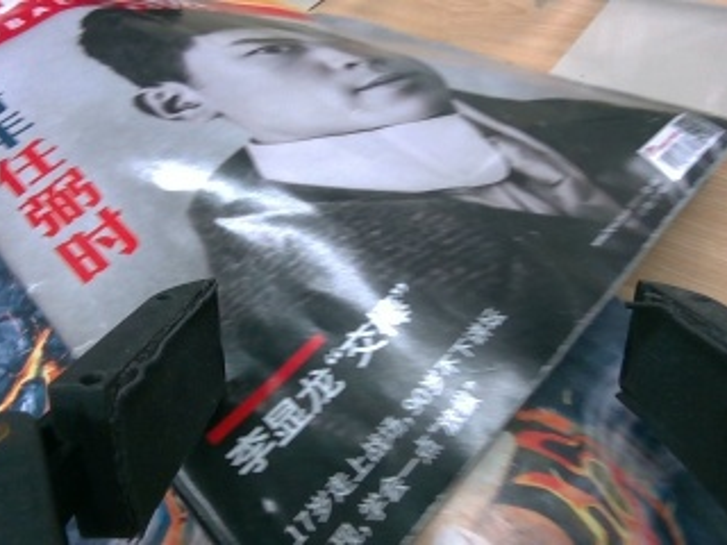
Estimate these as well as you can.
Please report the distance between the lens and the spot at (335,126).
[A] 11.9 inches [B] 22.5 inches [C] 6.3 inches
[C]
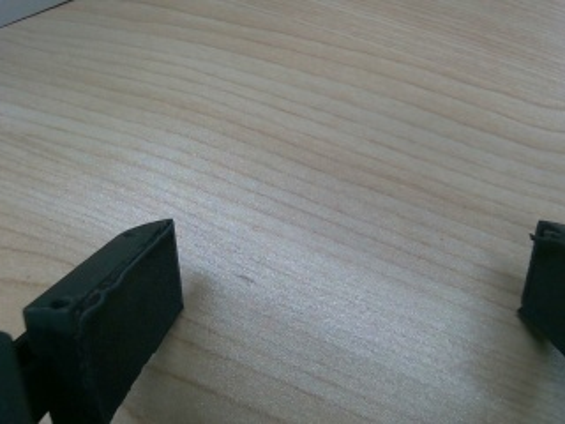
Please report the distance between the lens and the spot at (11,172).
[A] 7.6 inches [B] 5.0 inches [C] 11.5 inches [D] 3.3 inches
[B]
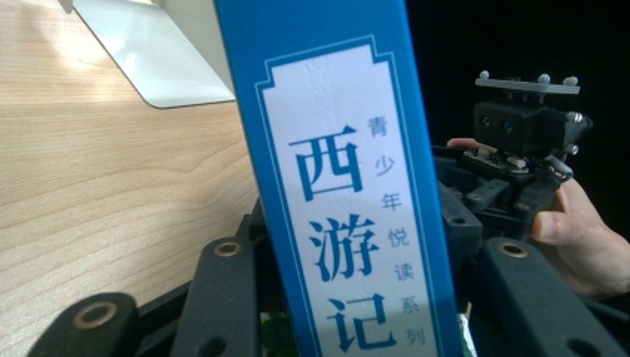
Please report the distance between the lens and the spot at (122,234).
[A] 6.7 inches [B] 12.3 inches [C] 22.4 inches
[A]
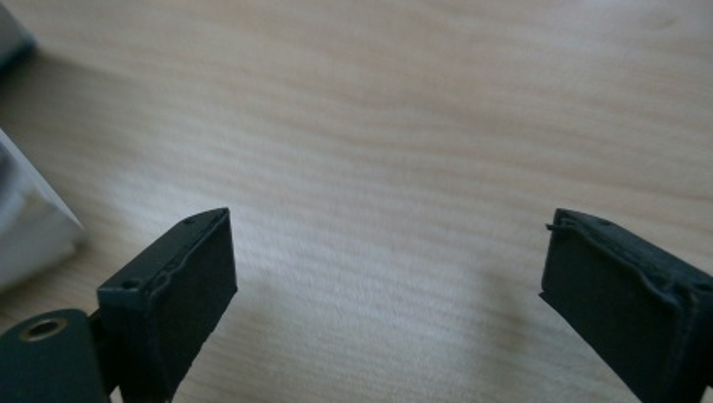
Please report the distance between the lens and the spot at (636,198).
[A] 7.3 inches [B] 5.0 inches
[B]
